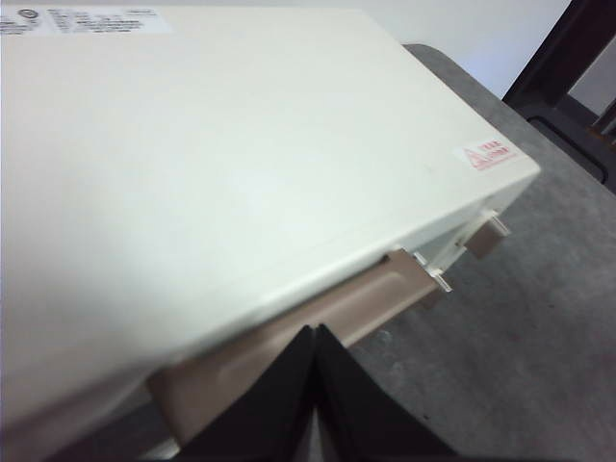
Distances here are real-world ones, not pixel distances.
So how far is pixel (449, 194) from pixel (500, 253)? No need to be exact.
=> 36 centimeters
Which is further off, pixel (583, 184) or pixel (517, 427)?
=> pixel (583, 184)
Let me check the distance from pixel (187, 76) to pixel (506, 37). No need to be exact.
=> 123 centimeters
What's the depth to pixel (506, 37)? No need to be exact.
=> 121 centimeters
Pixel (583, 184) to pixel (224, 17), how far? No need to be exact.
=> 71 centimeters
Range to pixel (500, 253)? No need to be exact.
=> 56 centimeters
